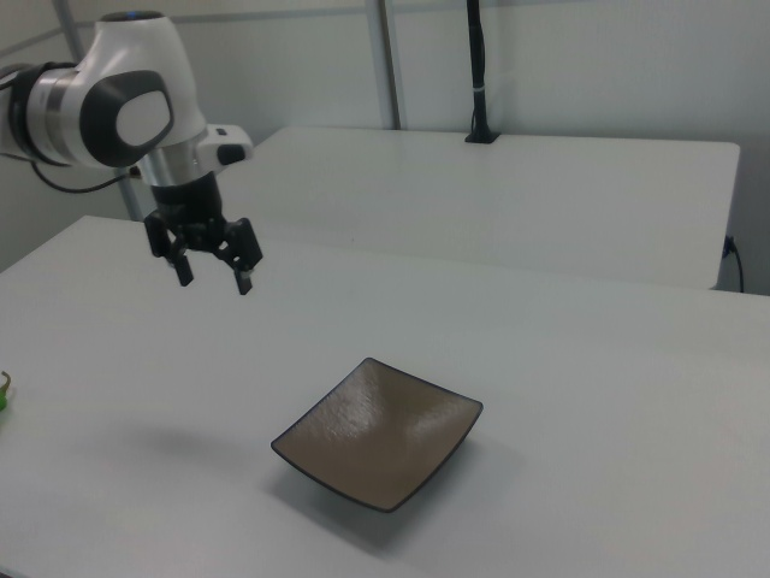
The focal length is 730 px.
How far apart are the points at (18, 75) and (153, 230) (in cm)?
24.5
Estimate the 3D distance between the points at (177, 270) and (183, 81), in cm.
26.6
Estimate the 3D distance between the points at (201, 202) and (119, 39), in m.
0.202
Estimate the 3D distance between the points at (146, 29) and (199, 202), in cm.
20.0
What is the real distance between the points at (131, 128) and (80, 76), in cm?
6.8
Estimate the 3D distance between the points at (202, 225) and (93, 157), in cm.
19.2
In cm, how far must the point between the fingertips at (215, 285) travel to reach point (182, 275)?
4.7
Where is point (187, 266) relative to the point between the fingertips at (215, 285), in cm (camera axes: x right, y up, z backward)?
-4.0, 2.6, -0.8
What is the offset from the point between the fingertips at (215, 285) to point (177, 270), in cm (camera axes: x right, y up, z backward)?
-4.9, 2.0, 0.6
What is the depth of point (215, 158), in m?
0.838
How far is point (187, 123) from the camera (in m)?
0.805
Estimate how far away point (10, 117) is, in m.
0.727
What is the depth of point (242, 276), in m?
0.919
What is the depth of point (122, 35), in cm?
72.9
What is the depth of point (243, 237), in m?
0.881
